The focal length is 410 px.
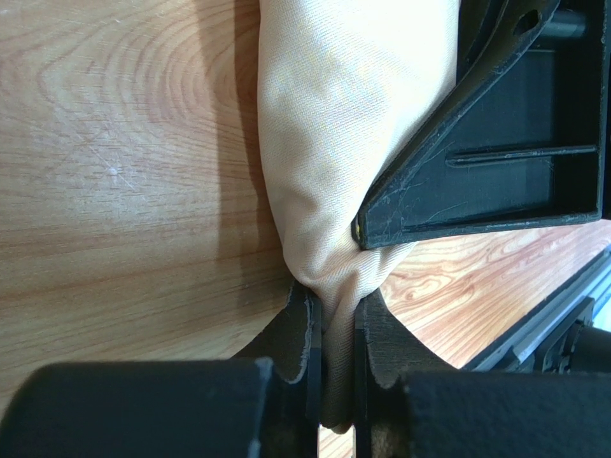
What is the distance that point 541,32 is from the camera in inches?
4.58

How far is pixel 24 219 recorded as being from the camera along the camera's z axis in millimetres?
95

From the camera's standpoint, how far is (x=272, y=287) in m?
0.146

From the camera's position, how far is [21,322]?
3.88 inches

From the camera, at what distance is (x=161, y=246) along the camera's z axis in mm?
117

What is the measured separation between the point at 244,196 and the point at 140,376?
0.329 ft

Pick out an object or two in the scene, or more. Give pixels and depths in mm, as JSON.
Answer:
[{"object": "napkin", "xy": [342, 144], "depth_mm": 114}]

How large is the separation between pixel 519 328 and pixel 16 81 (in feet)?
1.280

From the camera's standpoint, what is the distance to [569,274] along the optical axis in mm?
436

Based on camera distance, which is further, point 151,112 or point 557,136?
point 557,136

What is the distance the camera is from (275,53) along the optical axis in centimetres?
11.2

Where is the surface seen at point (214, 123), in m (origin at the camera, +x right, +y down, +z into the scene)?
(-0.026, -0.030, 0.121)

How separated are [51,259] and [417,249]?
158mm

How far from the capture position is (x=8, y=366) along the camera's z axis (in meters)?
0.098

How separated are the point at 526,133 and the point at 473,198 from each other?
28 mm

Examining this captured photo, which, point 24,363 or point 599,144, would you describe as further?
point 599,144

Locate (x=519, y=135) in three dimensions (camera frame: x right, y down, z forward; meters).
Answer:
(0.070, -0.030, 0.129)

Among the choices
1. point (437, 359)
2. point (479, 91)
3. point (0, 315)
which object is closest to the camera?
point (437, 359)
